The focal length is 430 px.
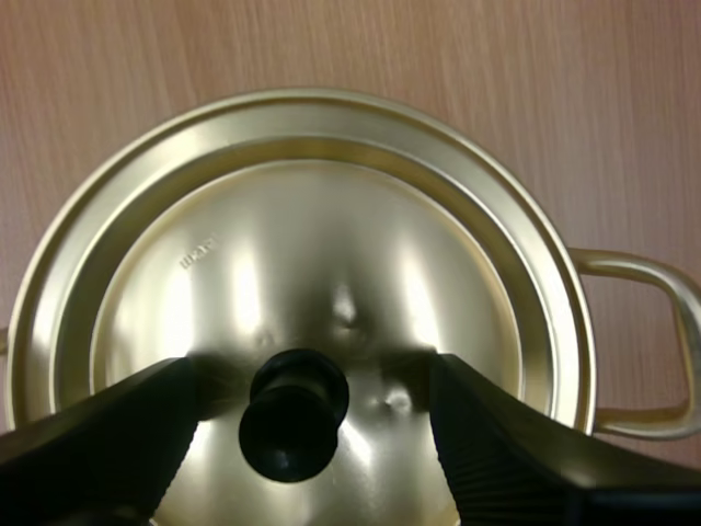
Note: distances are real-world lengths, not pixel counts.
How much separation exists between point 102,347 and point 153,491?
49 millimetres

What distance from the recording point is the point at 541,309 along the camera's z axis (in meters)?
0.131

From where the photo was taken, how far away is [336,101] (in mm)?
126

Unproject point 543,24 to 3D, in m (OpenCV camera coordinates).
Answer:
(0.079, -0.101, 0.180)

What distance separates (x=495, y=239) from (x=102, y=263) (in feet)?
0.399

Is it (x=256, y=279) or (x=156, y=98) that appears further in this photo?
(x=156, y=98)

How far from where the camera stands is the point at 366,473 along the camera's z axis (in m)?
0.136

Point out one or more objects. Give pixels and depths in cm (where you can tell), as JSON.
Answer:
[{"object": "lid", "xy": [328, 251], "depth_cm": 13.2}, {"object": "black knob", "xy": [292, 414]}, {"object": "pot handle", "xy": [657, 340]}]

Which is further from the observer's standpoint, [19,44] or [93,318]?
[19,44]

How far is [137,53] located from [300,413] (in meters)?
0.161

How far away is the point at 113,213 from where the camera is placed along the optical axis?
12.6 centimetres

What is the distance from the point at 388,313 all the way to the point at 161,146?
0.279 feet

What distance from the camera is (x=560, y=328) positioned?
131 millimetres

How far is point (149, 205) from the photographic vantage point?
13.0cm

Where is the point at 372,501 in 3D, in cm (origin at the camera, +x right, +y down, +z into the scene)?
(0.5, 7.7, 13.6)

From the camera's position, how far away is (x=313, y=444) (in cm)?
10.3

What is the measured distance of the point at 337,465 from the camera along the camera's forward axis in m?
0.136
